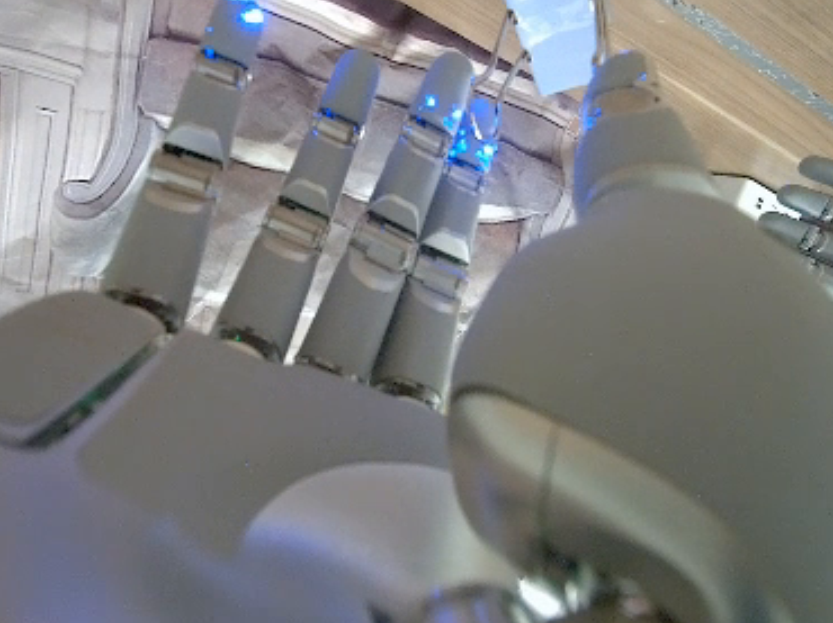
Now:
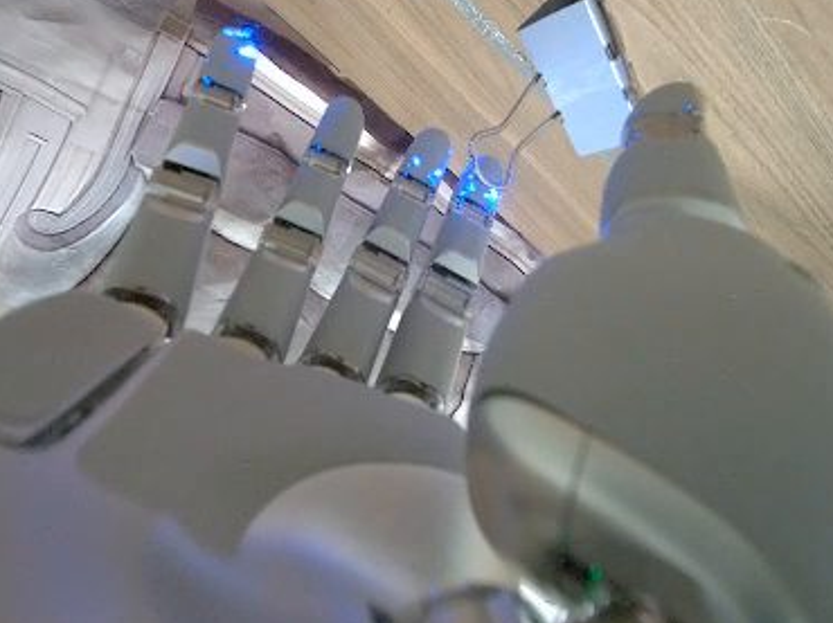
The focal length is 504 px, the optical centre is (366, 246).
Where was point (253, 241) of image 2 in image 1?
[276, 161]
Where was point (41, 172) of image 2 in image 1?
[60, 143]
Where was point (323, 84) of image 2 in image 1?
out of view
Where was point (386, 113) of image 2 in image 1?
out of view
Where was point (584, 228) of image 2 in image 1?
hidden
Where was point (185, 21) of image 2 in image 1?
out of view
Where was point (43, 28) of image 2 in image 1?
out of view
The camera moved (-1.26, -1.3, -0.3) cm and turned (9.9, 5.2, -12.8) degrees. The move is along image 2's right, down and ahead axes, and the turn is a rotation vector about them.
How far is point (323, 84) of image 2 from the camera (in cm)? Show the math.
Same point in image 1: out of view, so can't triangulate
Depth by eye ≈ 57.9 cm
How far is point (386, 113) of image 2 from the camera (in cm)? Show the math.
Same point in image 1: out of view, so can't triangulate
Depth by eye ≈ 60.9 cm
